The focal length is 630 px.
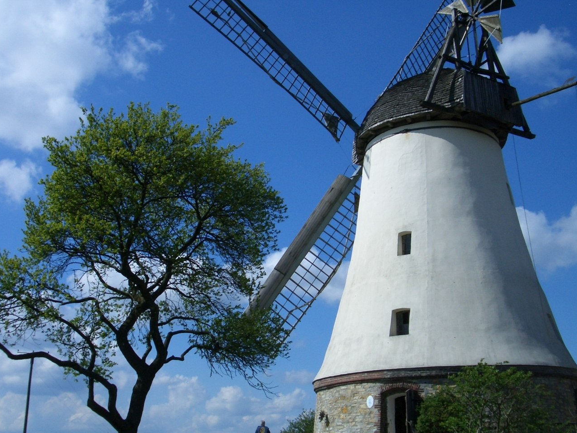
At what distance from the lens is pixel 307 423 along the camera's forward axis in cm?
3067

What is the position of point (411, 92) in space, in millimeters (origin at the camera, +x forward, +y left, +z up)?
(18673, -3604, 3622)

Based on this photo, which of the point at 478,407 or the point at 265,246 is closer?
the point at 478,407

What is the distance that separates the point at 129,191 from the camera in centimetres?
1548

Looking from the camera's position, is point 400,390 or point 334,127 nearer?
point 400,390

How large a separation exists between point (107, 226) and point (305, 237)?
8.52m

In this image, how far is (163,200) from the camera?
16590mm

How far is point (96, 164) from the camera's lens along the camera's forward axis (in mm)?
15574

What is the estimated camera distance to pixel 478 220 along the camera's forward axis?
1692cm

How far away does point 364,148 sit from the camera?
20527 millimetres

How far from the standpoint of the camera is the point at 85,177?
1567 cm

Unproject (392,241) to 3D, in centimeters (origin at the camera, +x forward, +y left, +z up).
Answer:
(1732, -283, -68)

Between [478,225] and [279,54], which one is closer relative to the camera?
[478,225]

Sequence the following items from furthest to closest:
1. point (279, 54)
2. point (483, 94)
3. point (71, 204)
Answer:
point (279, 54), point (483, 94), point (71, 204)

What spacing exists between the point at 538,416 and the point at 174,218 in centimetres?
976

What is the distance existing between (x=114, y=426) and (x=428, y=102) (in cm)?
1170

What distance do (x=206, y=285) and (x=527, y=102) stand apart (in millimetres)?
10487

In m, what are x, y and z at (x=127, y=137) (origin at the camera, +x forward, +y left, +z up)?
(15.91, 4.08, 1.99)

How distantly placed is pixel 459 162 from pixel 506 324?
475 centimetres

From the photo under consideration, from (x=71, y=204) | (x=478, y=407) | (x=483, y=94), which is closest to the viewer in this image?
(x=478, y=407)

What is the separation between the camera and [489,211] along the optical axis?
56.6ft

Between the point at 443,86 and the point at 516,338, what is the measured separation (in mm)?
7284

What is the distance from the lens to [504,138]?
1952 cm
